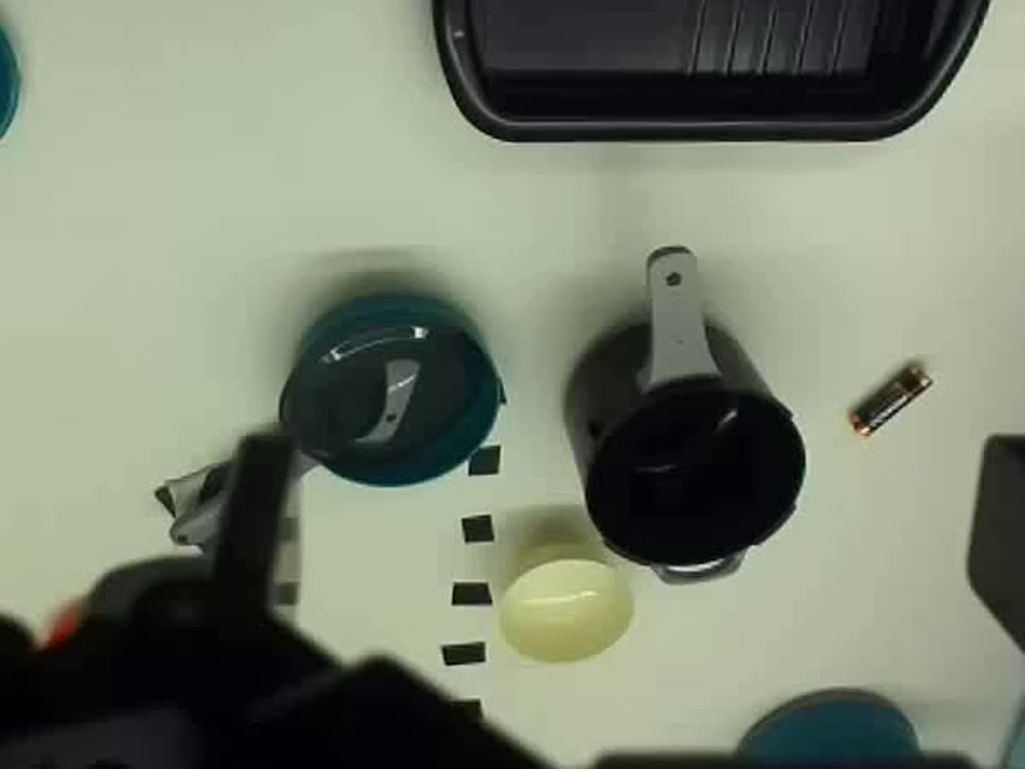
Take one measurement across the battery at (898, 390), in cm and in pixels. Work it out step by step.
Physical size ≈ 5.4 cm
Edges: (851, 429), (928, 367)
Size in pixels = √((928 - 851)² + (429 - 367)²) = 99 px
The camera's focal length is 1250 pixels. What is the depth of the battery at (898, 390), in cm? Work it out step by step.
Depth = focal length · physical size / size in pixels = 1250 · 5.4 / 99 = 68.2 cm
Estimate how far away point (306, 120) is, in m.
0.61
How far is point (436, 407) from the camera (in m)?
0.67
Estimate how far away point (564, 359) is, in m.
0.69
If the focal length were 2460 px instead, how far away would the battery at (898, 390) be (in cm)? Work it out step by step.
Depth = focal length · physical size / size in pixels = 2460 · 5.4 / 99 = 134.2 cm
